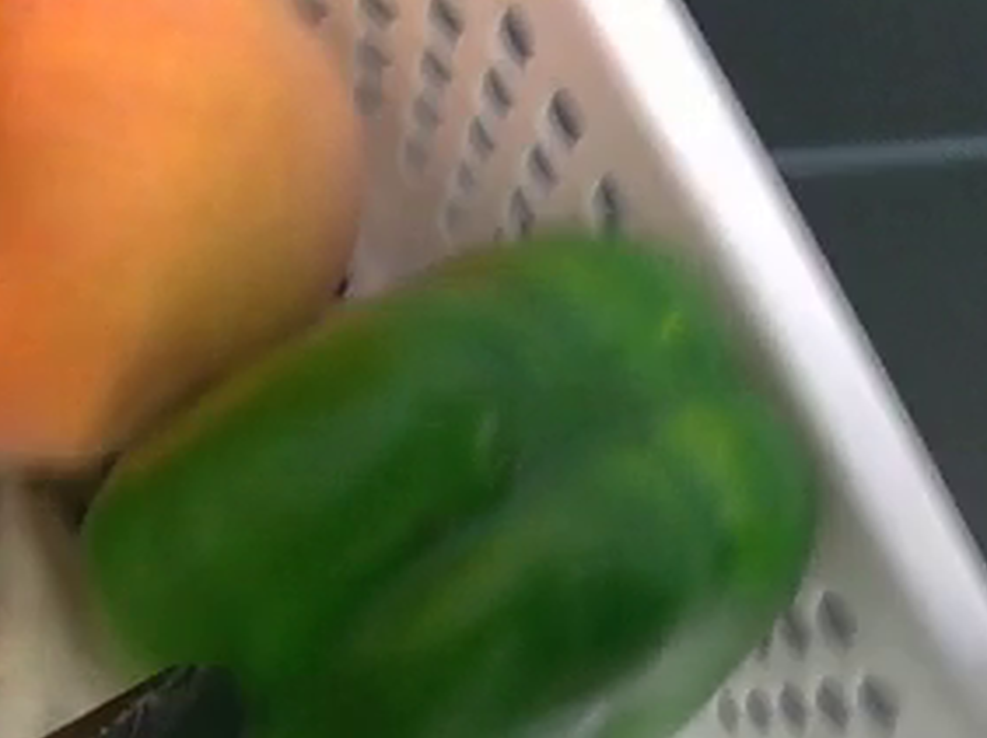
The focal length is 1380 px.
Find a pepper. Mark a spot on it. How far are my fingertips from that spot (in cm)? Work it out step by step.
Where the fingertips would meet: at (634, 711), depth ≈ 14.9 cm
Pepper: at (477, 533), depth ≈ 15.3 cm
Ahead = object depth - fingertip depth = 15.3 - 14.9 = 0.4 cm
Right of the fingertips ≈ -1.7 cm
Down from the fingertips ≈ -1.9 cm
Total distance = √(ahead² + right² + down²) = √(0.4² + (-1.7)² + (-1.9)²) = 2.6 cm
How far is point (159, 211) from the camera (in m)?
0.16
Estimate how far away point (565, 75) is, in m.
0.16
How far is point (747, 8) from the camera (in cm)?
24.4
